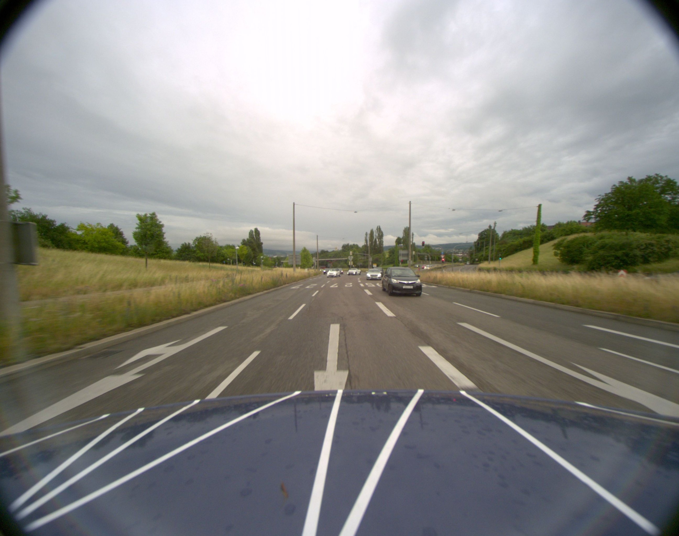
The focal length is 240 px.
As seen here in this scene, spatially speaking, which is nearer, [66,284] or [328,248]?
[66,284]

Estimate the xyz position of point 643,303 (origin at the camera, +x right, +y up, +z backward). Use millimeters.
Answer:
(9059, -995, -7130)

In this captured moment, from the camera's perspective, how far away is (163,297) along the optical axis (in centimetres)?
808

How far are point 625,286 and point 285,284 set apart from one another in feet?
66.8

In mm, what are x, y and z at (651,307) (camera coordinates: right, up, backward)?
(8879, -1063, -6825)

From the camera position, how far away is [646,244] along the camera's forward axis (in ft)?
84.4

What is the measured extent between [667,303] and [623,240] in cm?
2935

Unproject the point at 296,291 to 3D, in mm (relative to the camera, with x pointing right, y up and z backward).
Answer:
(-3137, -1494, -16996)

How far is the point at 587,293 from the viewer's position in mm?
8920

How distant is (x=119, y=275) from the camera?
16.5m

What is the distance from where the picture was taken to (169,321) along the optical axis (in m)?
7.22

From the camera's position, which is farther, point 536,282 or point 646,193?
point 646,193

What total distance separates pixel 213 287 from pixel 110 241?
62.5 metres

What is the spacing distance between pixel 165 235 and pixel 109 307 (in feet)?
59.2

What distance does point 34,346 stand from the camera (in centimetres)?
442

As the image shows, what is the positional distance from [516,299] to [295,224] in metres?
31.7

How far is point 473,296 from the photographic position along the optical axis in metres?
13.2

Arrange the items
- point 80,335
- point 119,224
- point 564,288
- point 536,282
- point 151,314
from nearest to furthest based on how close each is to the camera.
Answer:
1. point 80,335
2. point 151,314
3. point 564,288
4. point 536,282
5. point 119,224

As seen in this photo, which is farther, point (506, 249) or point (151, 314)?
point (506, 249)

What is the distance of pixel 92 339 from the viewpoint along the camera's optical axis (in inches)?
201

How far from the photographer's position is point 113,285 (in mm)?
13487

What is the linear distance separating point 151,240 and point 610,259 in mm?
47761

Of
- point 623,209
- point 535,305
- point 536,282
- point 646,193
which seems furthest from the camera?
point 623,209
